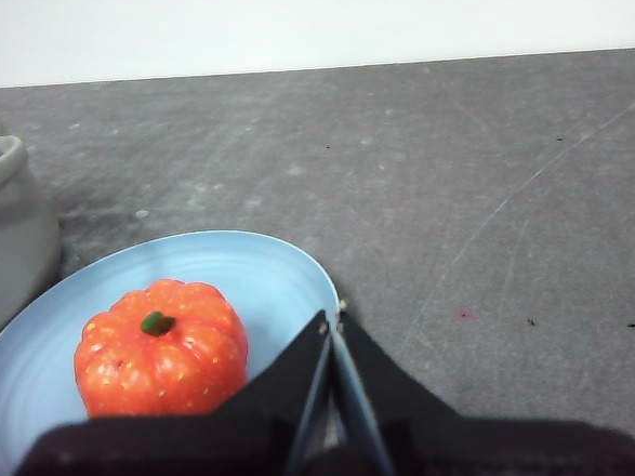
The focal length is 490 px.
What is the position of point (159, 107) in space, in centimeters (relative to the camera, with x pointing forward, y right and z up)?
(68.7, -22.0, 18.2)

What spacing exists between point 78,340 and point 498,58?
62.8 centimetres

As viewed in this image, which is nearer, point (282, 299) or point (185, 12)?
point (282, 299)

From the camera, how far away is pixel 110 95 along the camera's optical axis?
764 millimetres

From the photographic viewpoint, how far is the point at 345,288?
0.323m

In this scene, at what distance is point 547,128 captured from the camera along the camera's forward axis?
1.551 feet

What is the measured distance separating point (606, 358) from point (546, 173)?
0.197 meters

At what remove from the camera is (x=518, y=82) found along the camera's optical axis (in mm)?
586

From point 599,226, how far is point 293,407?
327 mm

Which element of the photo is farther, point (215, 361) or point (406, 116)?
point (406, 116)

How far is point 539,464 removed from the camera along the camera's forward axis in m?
0.052

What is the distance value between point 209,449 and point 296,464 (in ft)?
0.096

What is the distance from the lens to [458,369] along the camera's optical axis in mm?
258

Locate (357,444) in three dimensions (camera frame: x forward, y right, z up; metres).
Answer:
(0.092, 0.007, -0.038)

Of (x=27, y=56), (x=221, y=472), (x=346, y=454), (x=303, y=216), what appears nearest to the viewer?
(x=221, y=472)

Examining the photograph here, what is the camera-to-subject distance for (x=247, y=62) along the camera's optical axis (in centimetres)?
77.5

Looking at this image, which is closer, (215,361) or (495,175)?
(215,361)

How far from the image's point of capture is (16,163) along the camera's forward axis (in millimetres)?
265

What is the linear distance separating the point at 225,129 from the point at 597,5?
20.19 inches

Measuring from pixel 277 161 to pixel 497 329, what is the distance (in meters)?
0.291

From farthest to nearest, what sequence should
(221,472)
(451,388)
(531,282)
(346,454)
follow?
(531,282)
(451,388)
(346,454)
(221,472)

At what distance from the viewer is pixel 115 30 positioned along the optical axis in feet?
2.592

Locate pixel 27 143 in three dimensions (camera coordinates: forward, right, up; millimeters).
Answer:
(630, -367, 120)
